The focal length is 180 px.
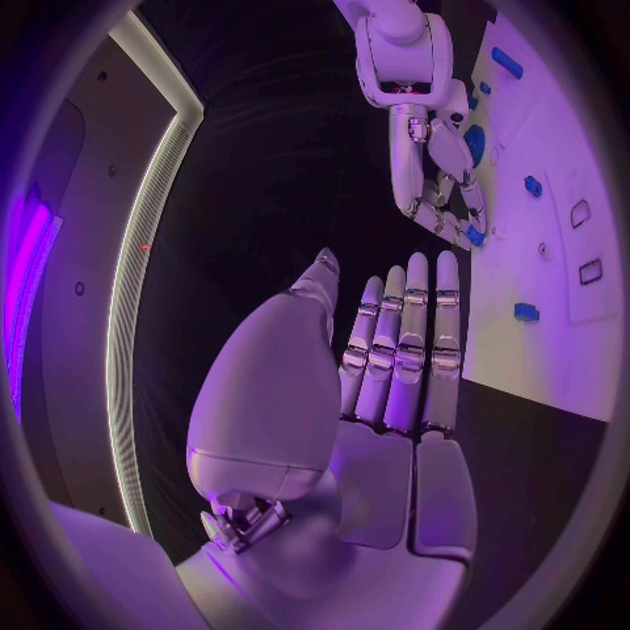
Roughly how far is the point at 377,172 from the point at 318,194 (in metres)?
0.277

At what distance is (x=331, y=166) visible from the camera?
0.712m

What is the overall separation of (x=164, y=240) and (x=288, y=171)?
0.865 metres

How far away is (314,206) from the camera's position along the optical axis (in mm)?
703

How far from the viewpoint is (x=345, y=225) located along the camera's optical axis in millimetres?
672

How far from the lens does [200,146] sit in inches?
36.18

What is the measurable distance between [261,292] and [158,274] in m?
0.793

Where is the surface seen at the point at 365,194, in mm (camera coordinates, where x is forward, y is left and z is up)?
(671, -196, 404)

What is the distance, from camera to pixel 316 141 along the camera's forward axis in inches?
29.25

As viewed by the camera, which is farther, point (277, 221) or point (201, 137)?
point (201, 137)

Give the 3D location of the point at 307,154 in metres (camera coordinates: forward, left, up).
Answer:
(0.741, 0.051, 0.631)

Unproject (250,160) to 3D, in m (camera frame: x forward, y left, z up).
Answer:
(0.801, 0.373, 0.679)

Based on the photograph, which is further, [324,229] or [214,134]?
[214,134]

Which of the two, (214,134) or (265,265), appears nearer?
(265,265)

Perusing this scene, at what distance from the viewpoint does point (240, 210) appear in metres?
0.768

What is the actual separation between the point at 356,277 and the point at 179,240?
3.289 ft

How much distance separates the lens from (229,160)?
83.2 cm

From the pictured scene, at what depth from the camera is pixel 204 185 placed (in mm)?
845

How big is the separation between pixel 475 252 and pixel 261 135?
1.128 metres

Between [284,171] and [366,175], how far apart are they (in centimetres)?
38.9

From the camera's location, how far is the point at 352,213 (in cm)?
67.2
